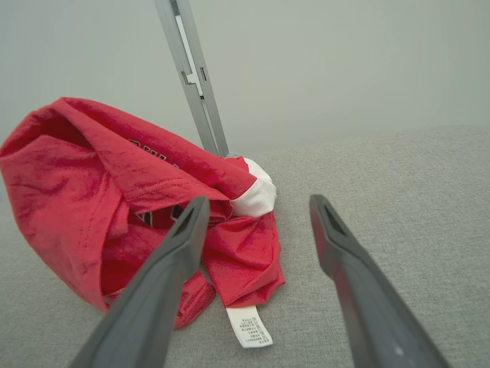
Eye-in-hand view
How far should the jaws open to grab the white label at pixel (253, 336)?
Approximately 0.022 m.

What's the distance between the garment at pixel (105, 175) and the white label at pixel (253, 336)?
Approximately 0.156 m.

